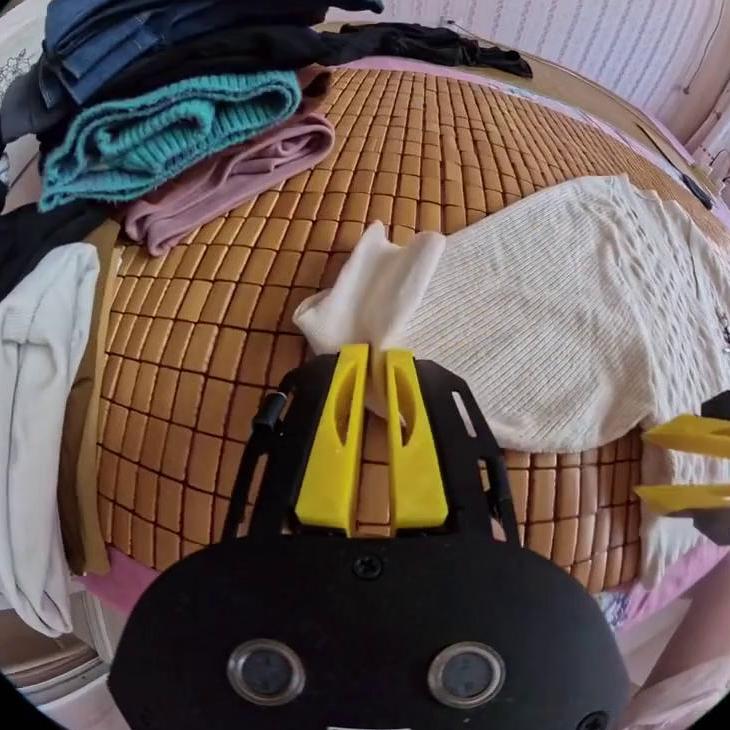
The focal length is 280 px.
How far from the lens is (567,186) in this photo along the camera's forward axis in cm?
27.7

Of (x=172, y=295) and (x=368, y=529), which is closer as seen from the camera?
(x=368, y=529)

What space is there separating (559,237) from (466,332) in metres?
0.185

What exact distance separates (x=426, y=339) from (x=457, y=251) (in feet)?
0.309

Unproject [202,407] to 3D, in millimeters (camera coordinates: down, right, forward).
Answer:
(34, -125, 197)

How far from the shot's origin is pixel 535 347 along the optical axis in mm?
203

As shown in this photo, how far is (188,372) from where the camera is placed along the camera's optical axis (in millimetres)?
206

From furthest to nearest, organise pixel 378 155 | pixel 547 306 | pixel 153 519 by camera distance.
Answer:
pixel 378 155 > pixel 547 306 > pixel 153 519

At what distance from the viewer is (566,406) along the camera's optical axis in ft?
0.613

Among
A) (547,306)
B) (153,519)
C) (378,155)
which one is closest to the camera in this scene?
(153,519)

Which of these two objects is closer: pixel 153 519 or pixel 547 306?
pixel 153 519

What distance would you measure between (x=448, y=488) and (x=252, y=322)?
0.651 feet

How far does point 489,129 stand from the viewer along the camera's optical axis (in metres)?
0.324

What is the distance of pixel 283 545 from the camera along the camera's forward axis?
0.052 meters

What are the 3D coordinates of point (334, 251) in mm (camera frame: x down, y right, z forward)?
(-101, -28, 239)

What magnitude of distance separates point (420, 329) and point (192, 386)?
18.4 cm

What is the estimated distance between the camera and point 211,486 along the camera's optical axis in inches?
7.08

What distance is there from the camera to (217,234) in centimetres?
24.8

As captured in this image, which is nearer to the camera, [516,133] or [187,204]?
[187,204]

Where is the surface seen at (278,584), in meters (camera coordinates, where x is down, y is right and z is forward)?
(0.043, -0.017, 0.045)

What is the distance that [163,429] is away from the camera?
0.191m

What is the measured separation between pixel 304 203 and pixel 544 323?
10.25 inches

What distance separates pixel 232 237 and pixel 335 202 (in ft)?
0.363
